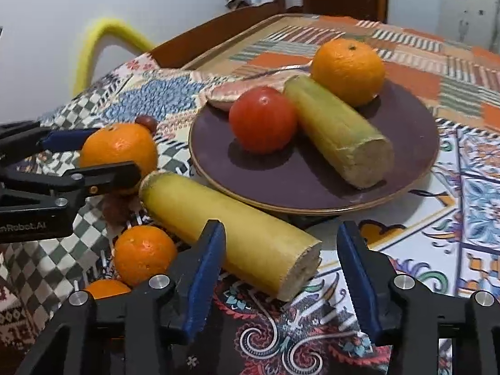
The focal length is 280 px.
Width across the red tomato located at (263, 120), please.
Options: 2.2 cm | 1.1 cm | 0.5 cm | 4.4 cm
4.4 cm
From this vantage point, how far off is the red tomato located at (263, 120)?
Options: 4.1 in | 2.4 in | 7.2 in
7.2 in
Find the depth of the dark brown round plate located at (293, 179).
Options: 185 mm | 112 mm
185 mm
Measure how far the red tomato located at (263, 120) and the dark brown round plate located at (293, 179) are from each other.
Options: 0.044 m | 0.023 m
0.044 m
